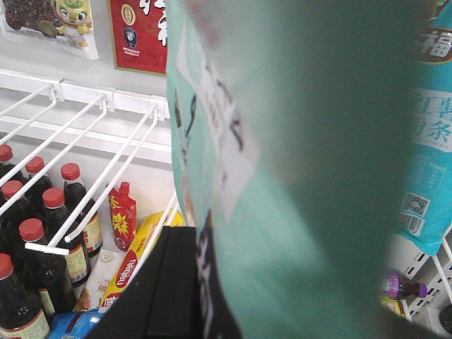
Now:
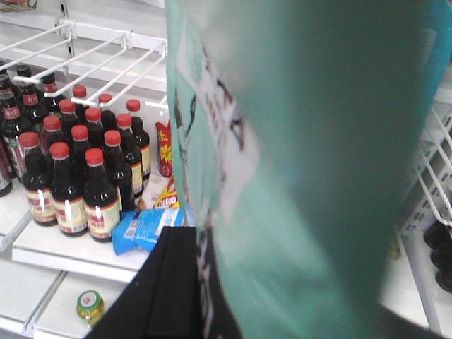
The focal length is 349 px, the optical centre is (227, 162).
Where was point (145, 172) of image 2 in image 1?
[93, 248]
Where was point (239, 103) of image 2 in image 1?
moved
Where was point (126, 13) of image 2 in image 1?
[58, 60]
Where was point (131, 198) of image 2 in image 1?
[67, 293]
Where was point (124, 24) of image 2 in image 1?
[58, 73]
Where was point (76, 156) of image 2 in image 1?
out of view
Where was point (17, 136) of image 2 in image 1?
out of view
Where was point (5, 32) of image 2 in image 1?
out of view
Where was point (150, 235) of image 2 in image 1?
out of view
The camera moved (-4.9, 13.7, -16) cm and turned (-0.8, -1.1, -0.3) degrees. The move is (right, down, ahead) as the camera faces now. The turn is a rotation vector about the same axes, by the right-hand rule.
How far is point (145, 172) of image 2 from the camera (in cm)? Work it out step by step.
In image 1: (93, 248)
Lens distortion: small
With the camera's turn undone = (93, 248) rotated by (0.8, 1.1, 0.3) degrees = (101, 242)
Parallax in y = 242 - 172 = 70 px
Pixels from centre = 242 - 162 = 80 px
Depth = (focal length * move down - pixels from centre * move ahead) / parallax = (349 * 13.7 - 80 * (-16)) / 70 = (4781.3 - (-1280)) / 70 = 6061.3 / 70 = 86.6 cm
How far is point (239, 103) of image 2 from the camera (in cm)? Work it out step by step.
In image 1: it moved, so can't triangulate
Depth: about 6.8 cm
